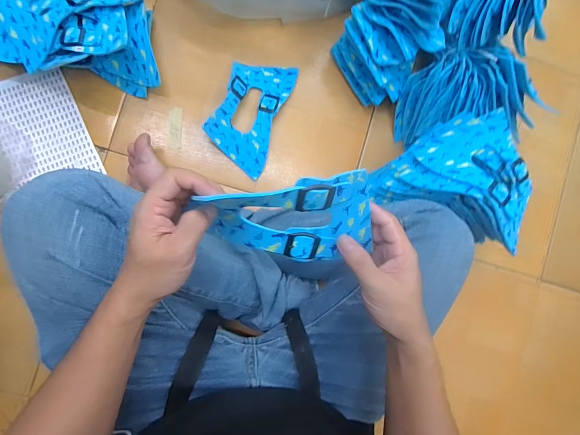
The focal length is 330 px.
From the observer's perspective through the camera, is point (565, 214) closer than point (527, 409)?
No

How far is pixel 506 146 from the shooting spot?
46.9 centimetres

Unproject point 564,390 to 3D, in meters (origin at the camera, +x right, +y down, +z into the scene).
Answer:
(0.528, 0.333, 0.644)

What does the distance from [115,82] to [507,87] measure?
0.594m

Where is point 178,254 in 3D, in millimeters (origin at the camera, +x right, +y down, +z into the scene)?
(-87, 29, 261)

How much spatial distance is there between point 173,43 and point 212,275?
0.391 metres

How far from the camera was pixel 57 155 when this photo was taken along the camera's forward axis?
20.92 inches

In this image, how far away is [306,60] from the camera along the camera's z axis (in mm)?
585

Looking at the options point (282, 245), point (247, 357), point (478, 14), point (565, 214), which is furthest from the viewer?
point (565, 214)

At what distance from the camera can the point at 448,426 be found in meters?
0.327

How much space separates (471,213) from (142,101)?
53.7 cm

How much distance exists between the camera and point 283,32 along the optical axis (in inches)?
22.87

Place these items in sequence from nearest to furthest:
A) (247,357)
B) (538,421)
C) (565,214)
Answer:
1. (247,357)
2. (538,421)
3. (565,214)

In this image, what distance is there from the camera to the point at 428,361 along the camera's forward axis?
32.6cm

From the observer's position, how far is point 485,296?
2.085ft

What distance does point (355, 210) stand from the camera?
31.2cm

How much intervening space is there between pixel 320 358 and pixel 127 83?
50.5 cm

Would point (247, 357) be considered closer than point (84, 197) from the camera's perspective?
No

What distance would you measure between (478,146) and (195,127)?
0.432 meters

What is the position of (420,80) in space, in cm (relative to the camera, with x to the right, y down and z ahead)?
(20.8, -21.8, 53.5)

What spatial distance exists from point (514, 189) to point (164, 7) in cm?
61.3

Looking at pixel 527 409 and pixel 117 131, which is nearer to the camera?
pixel 117 131

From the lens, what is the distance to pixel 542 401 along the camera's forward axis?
639mm
